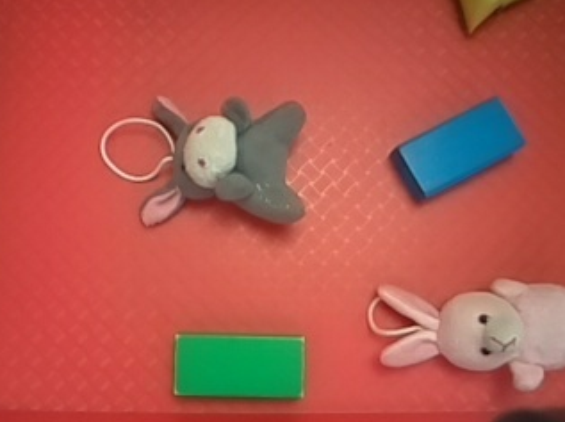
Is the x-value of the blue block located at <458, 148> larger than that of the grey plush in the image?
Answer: Yes
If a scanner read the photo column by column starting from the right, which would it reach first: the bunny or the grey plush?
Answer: The bunny
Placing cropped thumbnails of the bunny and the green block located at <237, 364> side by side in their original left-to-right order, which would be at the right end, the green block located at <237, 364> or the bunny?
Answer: The bunny
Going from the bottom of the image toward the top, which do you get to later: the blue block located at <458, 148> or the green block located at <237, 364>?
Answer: The blue block
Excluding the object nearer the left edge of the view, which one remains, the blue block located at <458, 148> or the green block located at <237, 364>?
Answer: The blue block
